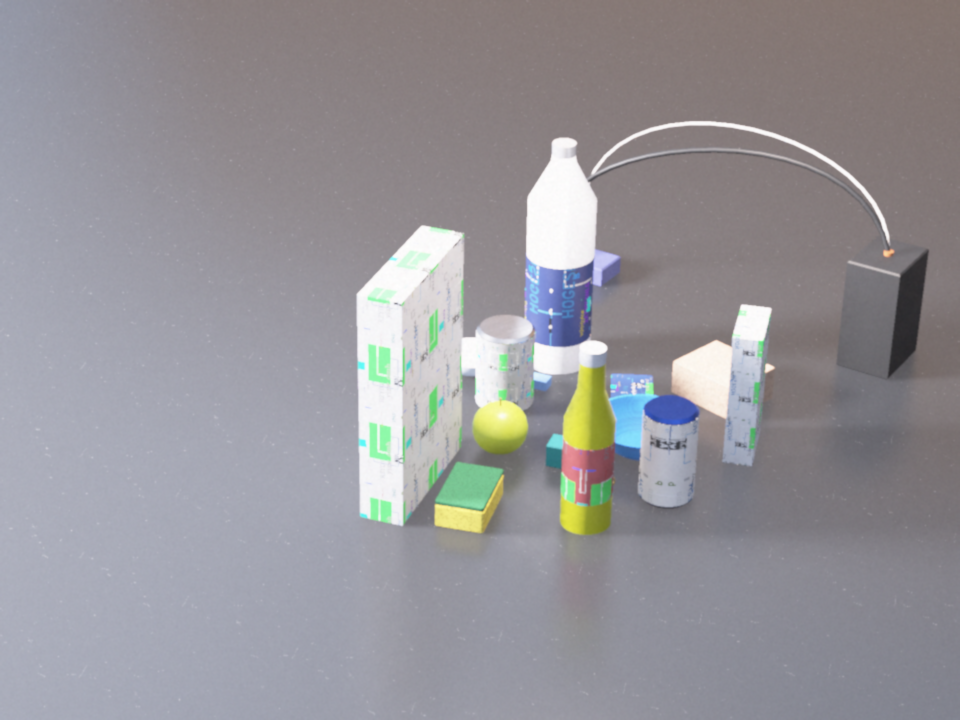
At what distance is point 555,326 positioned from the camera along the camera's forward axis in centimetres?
274.7

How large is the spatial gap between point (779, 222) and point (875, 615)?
1015 millimetres

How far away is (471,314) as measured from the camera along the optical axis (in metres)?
2.926

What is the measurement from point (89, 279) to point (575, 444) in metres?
0.926

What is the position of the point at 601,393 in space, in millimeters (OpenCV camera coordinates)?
(137, 38, 2377)

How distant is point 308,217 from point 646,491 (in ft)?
3.002

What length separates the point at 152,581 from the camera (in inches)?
92.64

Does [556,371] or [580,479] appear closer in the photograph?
[580,479]

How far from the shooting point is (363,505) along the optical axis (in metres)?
2.465

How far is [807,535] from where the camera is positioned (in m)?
2.453

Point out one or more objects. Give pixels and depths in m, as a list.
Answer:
- can (505, 361): 2.642 m
- box (410, 373): 2.387 m

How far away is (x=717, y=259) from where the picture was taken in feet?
10.136

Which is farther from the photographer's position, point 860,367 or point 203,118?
point 203,118

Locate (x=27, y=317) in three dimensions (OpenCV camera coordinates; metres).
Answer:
(-0.622, -0.058, 2.900)

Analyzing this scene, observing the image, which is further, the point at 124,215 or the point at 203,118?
the point at 203,118

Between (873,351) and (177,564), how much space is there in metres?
0.974

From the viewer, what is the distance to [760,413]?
261.9 centimetres

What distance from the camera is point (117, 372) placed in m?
2.769
